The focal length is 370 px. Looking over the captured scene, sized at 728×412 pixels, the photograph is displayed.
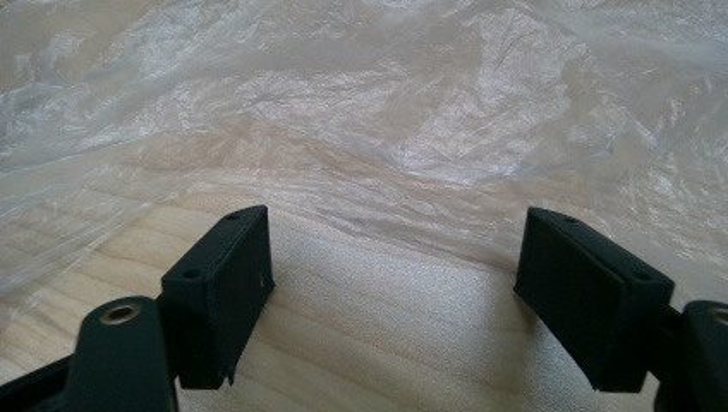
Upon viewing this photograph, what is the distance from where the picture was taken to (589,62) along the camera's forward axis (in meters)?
0.152

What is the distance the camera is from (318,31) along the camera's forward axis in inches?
6.35

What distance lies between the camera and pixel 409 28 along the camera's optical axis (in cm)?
16.3

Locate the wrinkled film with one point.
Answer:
(361, 129)

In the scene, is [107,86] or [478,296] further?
[107,86]

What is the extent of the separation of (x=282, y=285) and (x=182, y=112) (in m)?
0.079

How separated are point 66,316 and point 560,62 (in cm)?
19.2

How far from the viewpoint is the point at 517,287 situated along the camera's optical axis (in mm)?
104

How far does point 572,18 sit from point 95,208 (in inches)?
8.04

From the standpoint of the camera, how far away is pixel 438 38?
0.522 ft

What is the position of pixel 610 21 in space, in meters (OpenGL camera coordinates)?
(0.111, 0.082, -0.166)

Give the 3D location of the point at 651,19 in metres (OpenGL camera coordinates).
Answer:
(0.129, 0.083, -0.166)

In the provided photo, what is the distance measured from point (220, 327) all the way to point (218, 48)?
13.0cm

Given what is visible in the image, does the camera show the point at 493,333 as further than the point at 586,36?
No

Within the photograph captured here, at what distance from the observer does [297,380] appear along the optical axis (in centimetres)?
9.3

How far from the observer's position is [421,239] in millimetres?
112

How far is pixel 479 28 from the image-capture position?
0.534ft

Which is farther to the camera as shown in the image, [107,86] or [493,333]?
[107,86]
